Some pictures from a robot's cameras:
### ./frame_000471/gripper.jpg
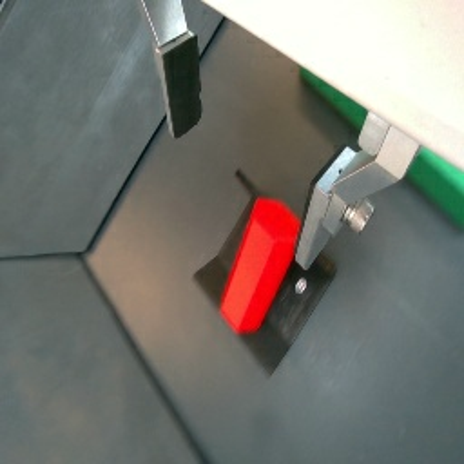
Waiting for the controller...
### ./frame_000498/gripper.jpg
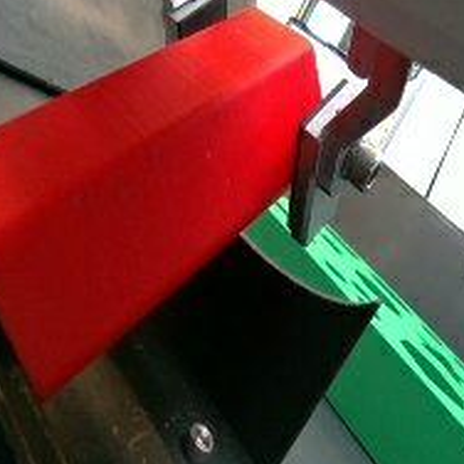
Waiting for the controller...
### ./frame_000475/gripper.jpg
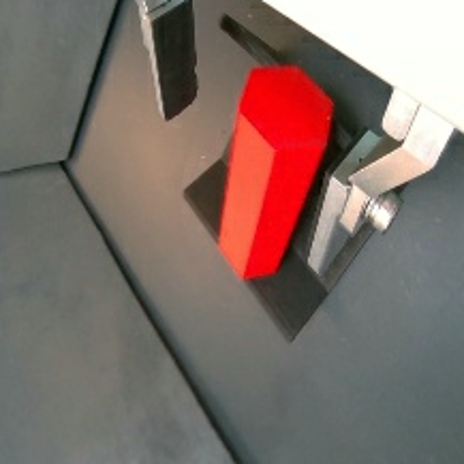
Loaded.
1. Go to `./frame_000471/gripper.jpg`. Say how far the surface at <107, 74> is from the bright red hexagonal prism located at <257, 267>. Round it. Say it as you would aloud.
Twelve inches.
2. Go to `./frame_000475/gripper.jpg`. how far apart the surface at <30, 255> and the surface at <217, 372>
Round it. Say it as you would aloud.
Nine inches.
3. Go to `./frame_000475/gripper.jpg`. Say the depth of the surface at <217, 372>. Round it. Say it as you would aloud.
Twelve inches.
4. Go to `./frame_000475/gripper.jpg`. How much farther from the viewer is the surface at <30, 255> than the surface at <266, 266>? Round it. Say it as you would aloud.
Five inches.
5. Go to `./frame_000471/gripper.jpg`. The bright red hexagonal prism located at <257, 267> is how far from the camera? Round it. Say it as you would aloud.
Ten inches.
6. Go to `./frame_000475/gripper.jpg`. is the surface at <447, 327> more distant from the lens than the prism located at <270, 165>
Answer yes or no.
Yes.
